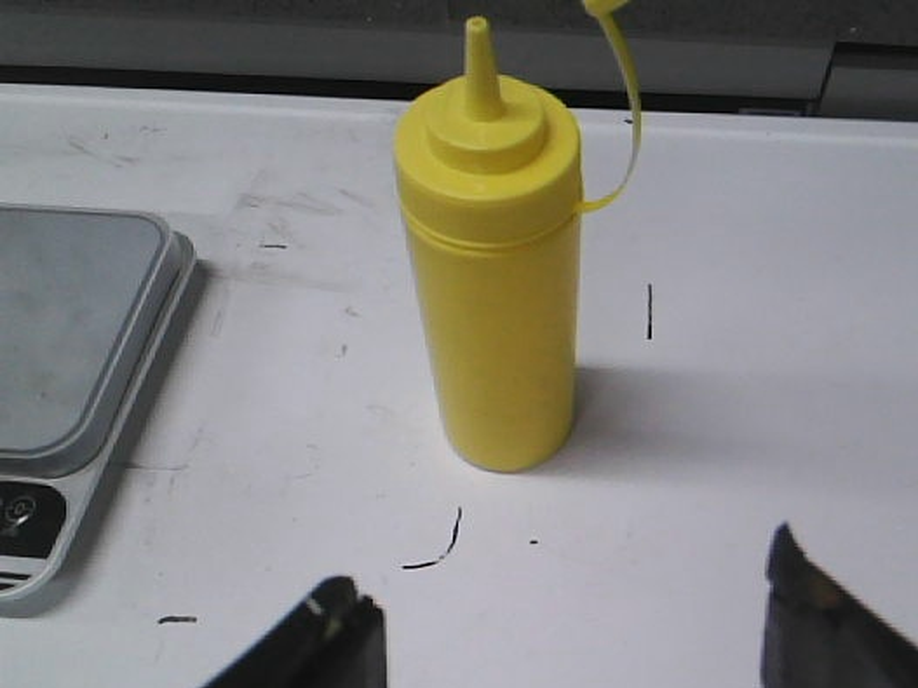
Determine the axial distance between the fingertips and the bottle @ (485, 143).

17.0 cm more.

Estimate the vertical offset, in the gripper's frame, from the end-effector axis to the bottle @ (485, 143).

You'd move 5.2 cm up.

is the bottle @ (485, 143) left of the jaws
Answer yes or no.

yes

